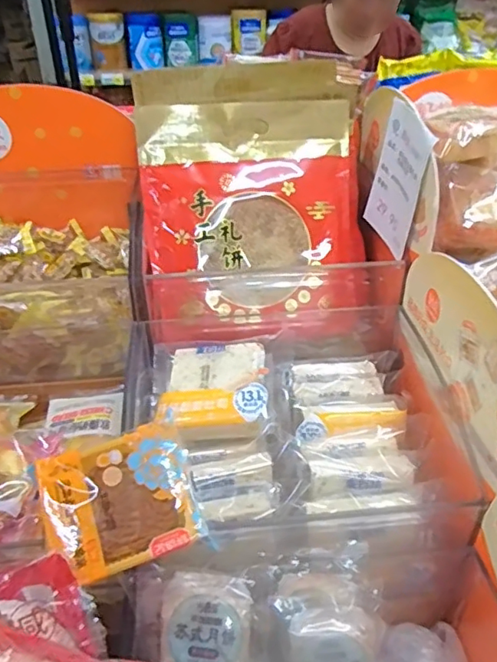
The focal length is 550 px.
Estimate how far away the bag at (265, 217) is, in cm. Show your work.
Edges: (231, 64), (231, 338)
True size ≈ 34.0 cm
Size in the image = 338 - 64 = 274 px
Depth = focal length · true size / size in the image = 550 · 34.0 / 274 = 68.2 cm
